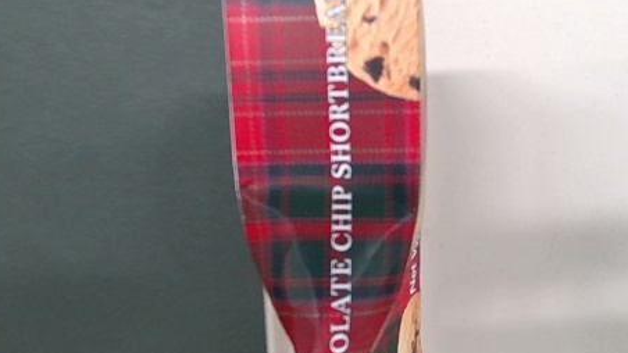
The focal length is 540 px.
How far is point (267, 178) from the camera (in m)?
0.107
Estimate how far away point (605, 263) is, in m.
0.299
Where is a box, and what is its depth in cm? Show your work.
Location: (332, 182)
Edge pixels: (241, 202), (419, 193)
Apparent span = sqrt((419 - 241)**2 + (202 - 193)**2) = 178 px
Physical span ~ 3.6 cm
Distance = focal length * physical span / apparent span = 540 * 3.6 / 178 = 10.9 cm
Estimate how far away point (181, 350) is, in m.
0.290
